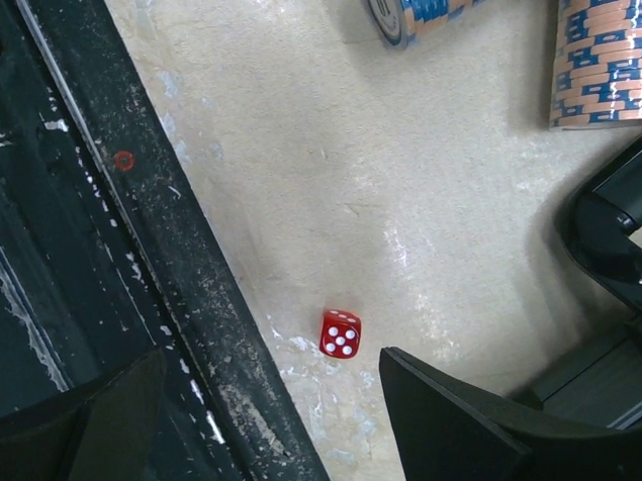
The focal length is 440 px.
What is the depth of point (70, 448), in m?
0.08
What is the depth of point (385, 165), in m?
0.20
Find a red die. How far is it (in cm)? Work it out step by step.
Pixel: (341, 324)
Endpoints: (337, 358), (344, 311)
Span in pixels = sqrt((344 - 337)^2 + (358 - 311)^2) = 48 px
Real span: about 2.1 cm
Distance from the camera = focal length * real span / span in pixels = 440 * 2.1 / 48 = 19.2 cm
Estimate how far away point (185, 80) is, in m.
0.20
